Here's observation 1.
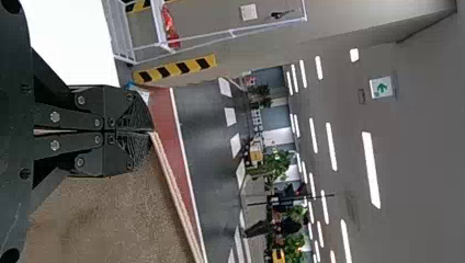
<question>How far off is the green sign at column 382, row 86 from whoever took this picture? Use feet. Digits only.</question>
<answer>9.0</answer>
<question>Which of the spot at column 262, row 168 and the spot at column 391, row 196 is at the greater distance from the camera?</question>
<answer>spot at column 262, row 168</answer>
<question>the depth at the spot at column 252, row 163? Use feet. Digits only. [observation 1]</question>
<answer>29.6</answer>
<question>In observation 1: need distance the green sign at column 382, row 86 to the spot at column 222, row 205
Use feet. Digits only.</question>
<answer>11.2</answer>
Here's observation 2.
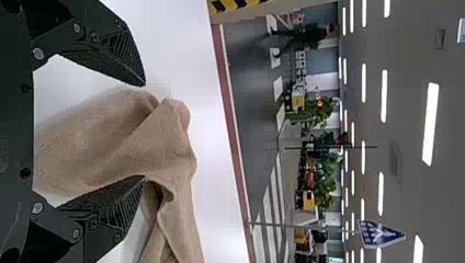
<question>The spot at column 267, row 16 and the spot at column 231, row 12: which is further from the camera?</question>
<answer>spot at column 267, row 16</answer>
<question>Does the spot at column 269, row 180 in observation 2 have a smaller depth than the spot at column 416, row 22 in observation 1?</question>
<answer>No.</answer>
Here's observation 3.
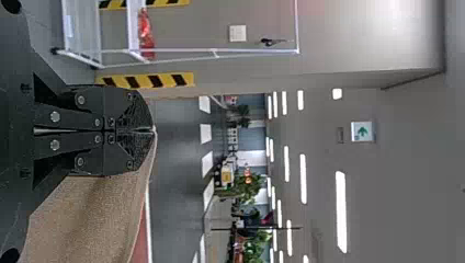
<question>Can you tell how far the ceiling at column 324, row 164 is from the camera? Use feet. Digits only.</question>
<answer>15.0</answer>
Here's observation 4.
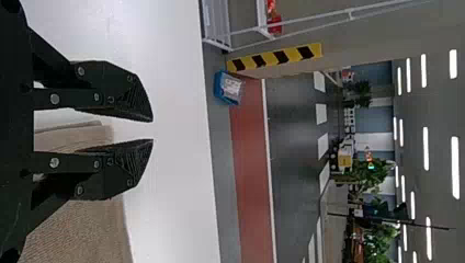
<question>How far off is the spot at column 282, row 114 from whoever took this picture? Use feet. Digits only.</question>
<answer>11.9</answer>
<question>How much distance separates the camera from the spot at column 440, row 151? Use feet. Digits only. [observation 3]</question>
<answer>5.9</answer>
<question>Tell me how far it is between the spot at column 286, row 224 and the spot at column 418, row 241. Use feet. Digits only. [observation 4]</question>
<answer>24.5</answer>
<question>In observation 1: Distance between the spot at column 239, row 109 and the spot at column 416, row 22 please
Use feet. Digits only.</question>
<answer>27.6</answer>
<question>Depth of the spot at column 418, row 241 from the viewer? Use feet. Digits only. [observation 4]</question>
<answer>26.4</answer>
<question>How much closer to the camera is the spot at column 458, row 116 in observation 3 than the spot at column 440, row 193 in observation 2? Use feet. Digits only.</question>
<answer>5.5</answer>
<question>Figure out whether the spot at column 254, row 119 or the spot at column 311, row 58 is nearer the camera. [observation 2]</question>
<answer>spot at column 254, row 119</answer>
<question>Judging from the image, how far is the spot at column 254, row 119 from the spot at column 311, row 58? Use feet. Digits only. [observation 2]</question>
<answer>36.3</answer>
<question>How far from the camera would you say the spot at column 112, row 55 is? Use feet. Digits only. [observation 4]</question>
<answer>0.9</answer>
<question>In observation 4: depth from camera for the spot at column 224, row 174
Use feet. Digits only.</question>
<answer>6.8</answer>
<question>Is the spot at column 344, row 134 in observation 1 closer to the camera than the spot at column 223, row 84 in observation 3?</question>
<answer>No.</answer>
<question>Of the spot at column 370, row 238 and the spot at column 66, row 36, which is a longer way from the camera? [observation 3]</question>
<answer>spot at column 370, row 238</answer>
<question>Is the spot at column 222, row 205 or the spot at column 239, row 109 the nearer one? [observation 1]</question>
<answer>spot at column 222, row 205</answer>
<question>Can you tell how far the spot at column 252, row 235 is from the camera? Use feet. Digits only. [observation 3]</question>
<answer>42.4</answer>
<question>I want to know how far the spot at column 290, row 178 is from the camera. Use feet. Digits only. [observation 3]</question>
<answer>25.9</answer>
